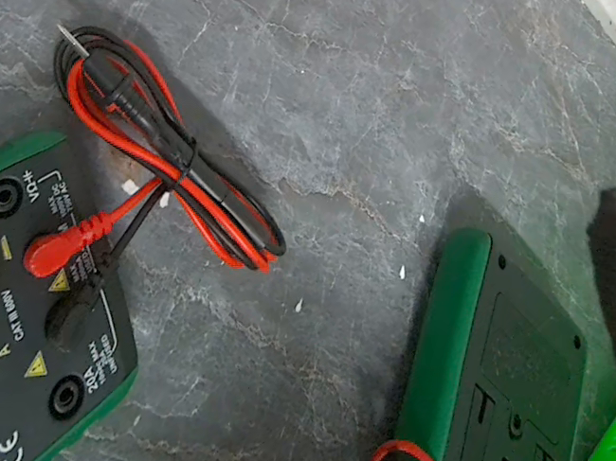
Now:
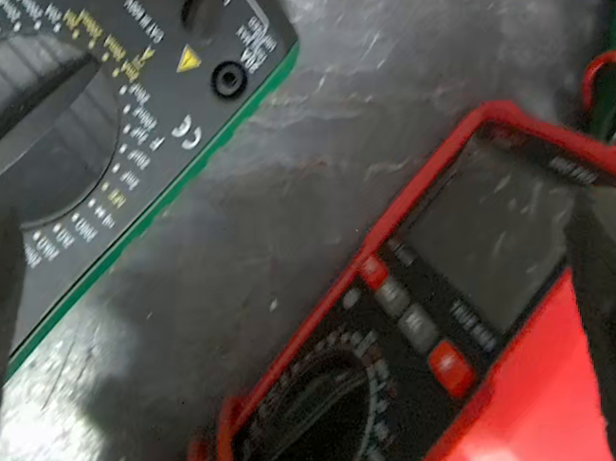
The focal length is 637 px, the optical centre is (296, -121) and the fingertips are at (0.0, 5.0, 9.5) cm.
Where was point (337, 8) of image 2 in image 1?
[170, 341]
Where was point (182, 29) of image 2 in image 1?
[43, 333]
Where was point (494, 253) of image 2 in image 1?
out of view
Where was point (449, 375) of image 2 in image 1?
out of view
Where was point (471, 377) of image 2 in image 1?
out of view
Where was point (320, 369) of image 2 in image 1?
out of view
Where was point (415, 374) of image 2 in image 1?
out of view
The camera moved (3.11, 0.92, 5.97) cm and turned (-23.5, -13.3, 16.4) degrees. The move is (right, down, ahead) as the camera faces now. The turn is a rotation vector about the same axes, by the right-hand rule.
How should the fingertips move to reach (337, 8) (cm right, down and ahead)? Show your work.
In image 1: (170, 341)
Lens distortion: small, but non-square pixels can throw off triangulation
Depth ≈ 21.1 cm
Right of the camera ≈ 1.4 cm
Down from the camera ≈ 4.0 cm
From the fingertips = (right, down, depth) - fingertips = (1.4, 4.0, 21.1) - (0.0, 5.0, 9.5) = (1.4, -1.0, 11.6) cm
Would the fingertips close on that exact spot? no
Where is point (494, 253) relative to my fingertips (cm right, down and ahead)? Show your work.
In image 1: out of view, so can't triangulate
Depth ≈ 16.7 cm
Right of the camera ≈ 5.2 cm
Down from the camera ≈ 9.2 cm
From the fingertips = (right, down, depth) - fingertips = (5.2, 9.2, 16.7) - (0.0, 5.0, 9.5) = (5.2, 4.2, 7.2) cm
Would the fingertips close on that exact spot? no
